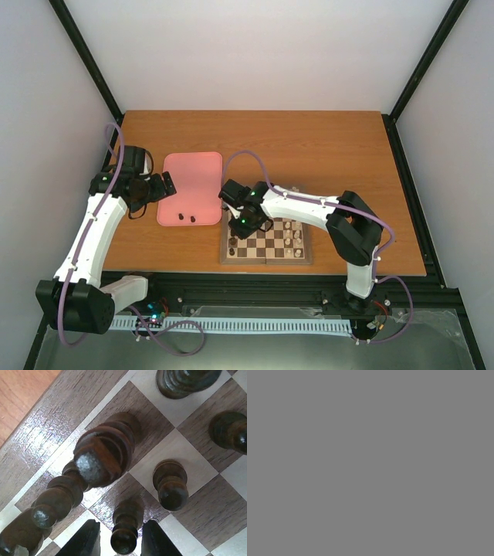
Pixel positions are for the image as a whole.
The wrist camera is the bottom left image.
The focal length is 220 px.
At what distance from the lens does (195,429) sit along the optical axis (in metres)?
0.097

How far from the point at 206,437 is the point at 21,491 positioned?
99 mm

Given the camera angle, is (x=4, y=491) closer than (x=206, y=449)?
No

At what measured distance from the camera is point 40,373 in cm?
12.2

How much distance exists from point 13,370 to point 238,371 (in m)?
0.119

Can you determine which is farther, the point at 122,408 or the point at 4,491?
the point at 4,491

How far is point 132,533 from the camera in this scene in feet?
0.295

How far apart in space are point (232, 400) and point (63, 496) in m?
0.079

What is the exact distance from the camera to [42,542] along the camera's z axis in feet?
0.303

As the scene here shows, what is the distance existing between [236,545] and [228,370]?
0.084 meters

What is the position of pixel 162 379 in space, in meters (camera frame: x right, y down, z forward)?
(0.015, -0.032, 0.081)

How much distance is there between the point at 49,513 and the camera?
7.0cm

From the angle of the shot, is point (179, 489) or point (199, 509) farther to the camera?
point (199, 509)

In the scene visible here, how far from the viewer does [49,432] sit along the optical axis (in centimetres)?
10.6

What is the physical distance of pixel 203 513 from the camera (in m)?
0.108

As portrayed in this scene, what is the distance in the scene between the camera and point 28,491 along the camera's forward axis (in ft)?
0.384

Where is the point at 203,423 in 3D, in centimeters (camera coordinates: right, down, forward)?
(3.6, -1.7, 9.6)
